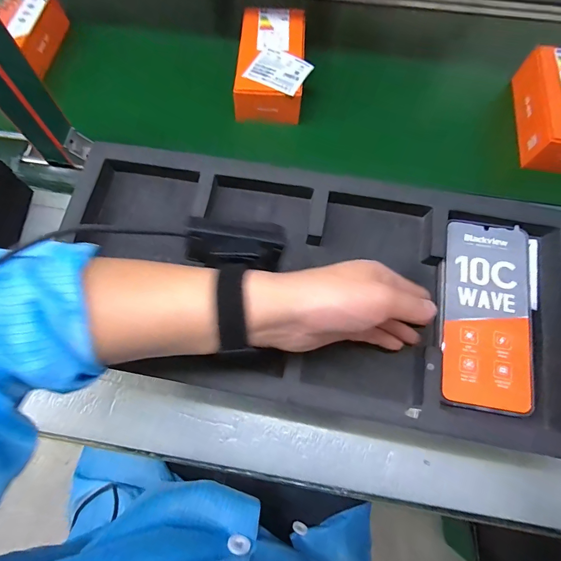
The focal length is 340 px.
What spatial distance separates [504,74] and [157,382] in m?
0.789

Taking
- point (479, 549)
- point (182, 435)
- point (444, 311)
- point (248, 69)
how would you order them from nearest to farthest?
point (444, 311) < point (182, 435) < point (248, 69) < point (479, 549)

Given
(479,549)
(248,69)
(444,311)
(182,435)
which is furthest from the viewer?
(479,549)

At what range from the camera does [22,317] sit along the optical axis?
17.8cm

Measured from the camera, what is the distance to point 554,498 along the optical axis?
0.385 meters

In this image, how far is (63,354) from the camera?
0.614 ft

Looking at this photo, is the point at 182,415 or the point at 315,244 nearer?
the point at 315,244

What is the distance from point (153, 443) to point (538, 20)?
0.894 m

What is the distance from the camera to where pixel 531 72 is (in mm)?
541

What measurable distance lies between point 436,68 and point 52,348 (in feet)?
2.678

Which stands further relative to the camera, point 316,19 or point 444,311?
point 316,19

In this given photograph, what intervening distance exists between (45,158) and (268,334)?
1.551ft

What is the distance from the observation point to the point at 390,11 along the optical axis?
0.675 metres

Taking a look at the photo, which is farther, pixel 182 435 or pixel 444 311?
pixel 182 435

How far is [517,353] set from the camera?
1.015ft

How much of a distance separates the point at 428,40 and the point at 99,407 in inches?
33.36

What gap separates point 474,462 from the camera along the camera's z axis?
397mm

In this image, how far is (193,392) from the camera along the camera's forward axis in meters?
0.403

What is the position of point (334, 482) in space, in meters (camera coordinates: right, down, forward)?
(0.057, 0.226, 0.378)

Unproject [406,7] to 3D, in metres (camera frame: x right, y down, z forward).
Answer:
(0.237, -0.521, 0.667)

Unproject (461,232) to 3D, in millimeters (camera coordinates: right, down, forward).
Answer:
(174, -46, 340)

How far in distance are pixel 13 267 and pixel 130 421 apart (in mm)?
269

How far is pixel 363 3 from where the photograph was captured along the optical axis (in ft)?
2.209
